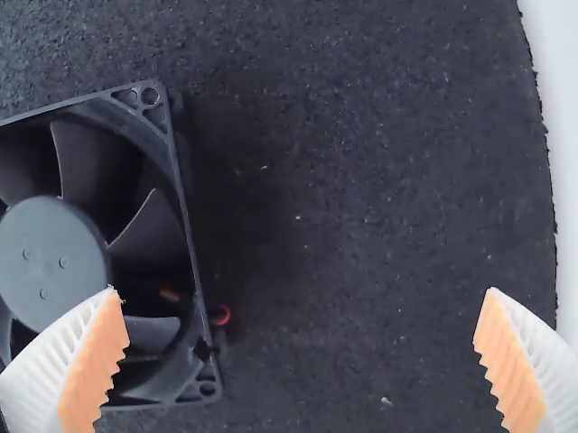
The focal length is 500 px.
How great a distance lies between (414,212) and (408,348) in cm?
5.1

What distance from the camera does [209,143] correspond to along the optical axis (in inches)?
6.06

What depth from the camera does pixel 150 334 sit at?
136mm

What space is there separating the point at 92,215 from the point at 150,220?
0.057ft

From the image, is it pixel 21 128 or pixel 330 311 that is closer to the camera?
pixel 21 128

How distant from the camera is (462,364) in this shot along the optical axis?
0.178 metres

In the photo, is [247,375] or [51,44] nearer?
[51,44]

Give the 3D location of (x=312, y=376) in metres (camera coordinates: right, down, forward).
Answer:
(0.006, 0.054, 0.173)

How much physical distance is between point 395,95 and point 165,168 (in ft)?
0.255

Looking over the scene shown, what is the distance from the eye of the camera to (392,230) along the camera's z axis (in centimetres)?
16.4

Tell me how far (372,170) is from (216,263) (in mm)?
59

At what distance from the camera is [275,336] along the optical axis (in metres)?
0.169

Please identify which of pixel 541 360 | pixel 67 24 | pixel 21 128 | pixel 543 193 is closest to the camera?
pixel 541 360

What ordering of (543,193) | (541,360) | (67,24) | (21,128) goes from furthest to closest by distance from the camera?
(543,193)
(67,24)
(21,128)
(541,360)

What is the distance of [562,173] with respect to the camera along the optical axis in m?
0.168

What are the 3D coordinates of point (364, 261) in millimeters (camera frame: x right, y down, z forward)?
(23, 11, 166)

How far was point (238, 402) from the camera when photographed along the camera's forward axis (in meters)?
0.173

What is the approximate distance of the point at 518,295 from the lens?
0.569ft

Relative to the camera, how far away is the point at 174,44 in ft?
0.481

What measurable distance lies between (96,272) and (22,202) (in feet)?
0.102

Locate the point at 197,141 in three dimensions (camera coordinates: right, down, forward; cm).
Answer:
(-3.1, -2.7, 15.3)

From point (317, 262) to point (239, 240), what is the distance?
0.027 meters

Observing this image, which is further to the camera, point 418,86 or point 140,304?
point 418,86
